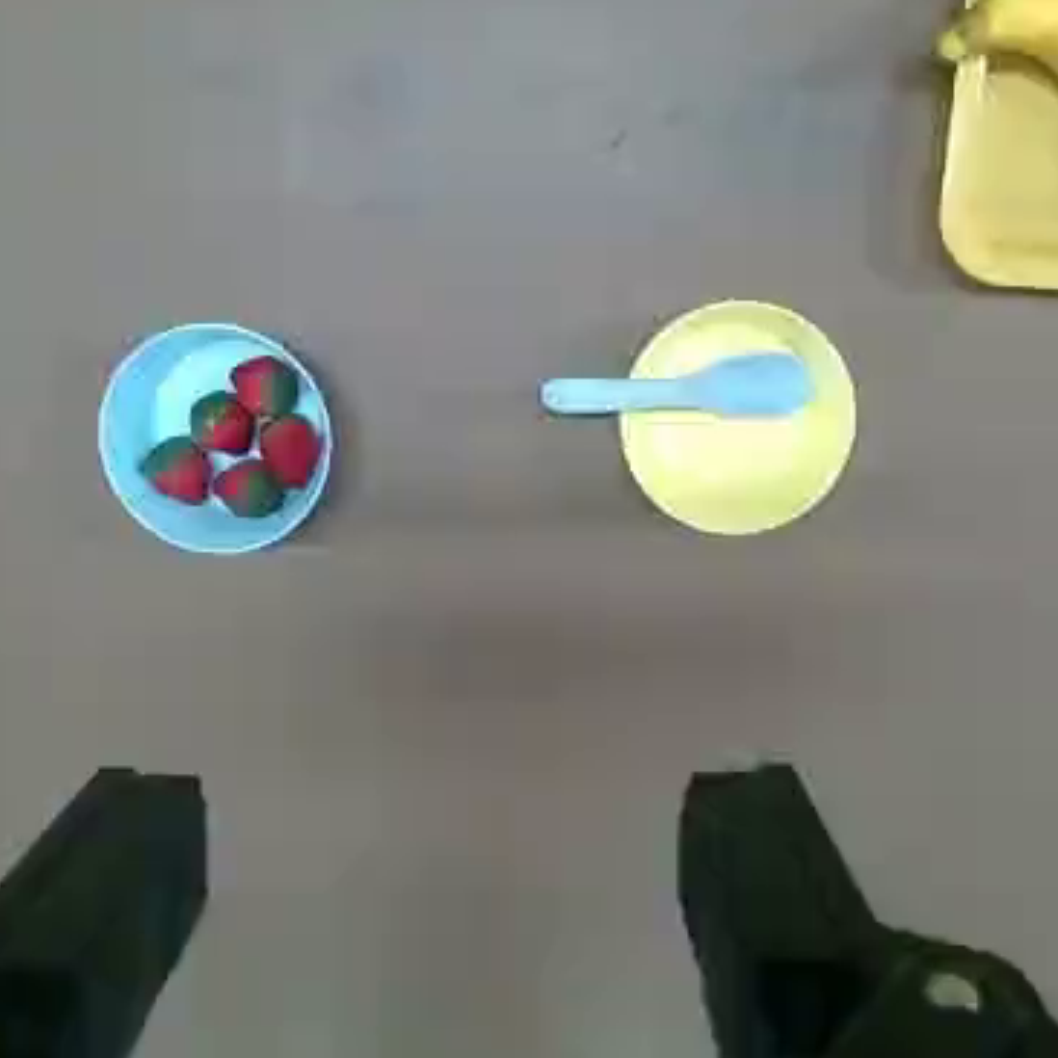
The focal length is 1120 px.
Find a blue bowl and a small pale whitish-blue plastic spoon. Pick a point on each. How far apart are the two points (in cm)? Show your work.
Blue bowl: pixel (151, 394), depth ≈ 59.1 cm
Small pale whitish-blue plastic spoon: pixel (761, 383), depth ≈ 58.9 cm
Offset across the image ≈ 32.2 cm
Depth offset = 59.1 − 58.9 = 0.2 cm
Distance = √(offset across the image² + depth offset²) = √(32.2² + 0.2²) = 32.2 cm
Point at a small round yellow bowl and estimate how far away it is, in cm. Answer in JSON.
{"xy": [724, 475], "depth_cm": 60.9}
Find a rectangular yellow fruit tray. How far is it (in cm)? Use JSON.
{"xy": [1039, 215], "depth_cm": 58.9}
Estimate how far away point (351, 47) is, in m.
0.581
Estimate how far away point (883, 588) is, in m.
0.625
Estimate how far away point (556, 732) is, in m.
0.641
